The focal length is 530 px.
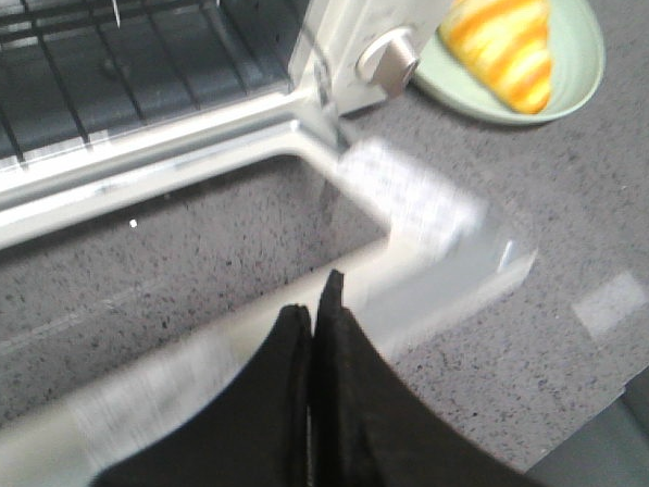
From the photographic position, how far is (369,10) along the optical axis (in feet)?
0.794

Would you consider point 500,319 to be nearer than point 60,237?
No

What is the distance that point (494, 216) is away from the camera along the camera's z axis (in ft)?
1.191

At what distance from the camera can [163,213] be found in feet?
0.984

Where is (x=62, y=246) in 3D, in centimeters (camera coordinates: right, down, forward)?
(-13.6, 0.1, 27.8)

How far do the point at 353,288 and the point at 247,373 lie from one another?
8.52 inches

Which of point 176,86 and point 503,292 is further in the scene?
point 503,292

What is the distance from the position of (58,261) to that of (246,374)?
0.223 metres

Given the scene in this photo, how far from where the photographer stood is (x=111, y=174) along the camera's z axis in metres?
0.258

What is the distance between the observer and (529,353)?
0.328 metres

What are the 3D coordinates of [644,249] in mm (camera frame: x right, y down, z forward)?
(229, 4, 387)

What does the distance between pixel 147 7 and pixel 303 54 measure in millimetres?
112

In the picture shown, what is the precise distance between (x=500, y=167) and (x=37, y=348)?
1.016ft

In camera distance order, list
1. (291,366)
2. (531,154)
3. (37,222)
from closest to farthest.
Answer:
(291,366), (37,222), (531,154)

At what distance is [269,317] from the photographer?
29.2 centimetres

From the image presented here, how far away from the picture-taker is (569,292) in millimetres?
354

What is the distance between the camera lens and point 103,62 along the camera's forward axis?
0.980 ft

